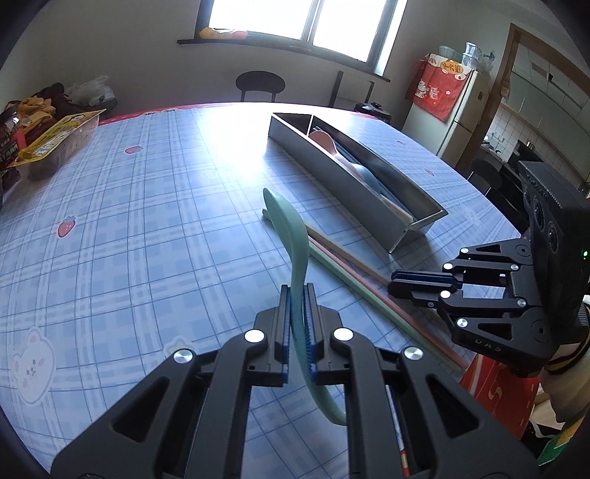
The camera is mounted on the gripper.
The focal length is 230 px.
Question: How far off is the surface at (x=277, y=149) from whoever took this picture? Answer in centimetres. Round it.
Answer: I'd say 32 cm.

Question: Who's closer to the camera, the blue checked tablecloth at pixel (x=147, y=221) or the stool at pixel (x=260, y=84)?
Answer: The blue checked tablecloth, by the look of it.

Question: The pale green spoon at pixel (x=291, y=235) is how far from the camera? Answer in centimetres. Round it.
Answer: I'd say 12 cm.

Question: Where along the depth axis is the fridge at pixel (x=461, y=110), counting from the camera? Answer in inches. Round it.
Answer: That's 47 in.

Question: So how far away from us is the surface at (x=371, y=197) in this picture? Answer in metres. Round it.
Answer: Estimated at 0.21 m.

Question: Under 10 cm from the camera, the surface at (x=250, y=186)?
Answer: no

